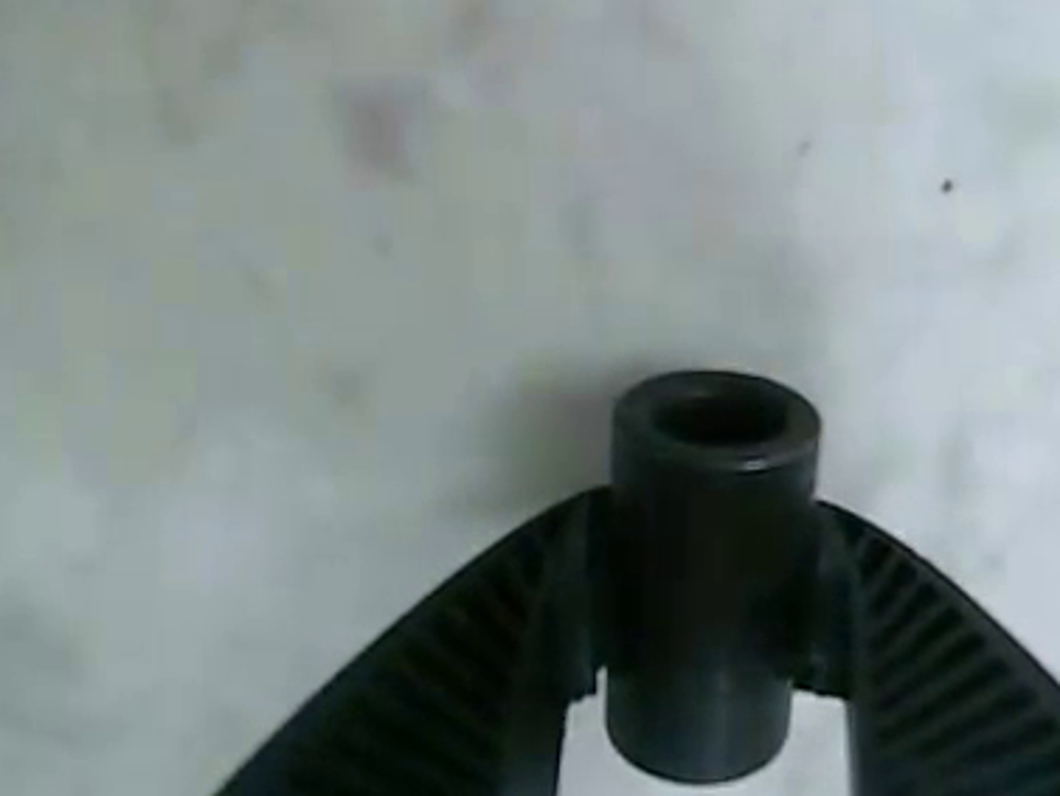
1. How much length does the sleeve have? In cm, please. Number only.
3.9
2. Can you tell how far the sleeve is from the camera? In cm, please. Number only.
11.4
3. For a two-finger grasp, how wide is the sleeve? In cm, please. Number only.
2.0
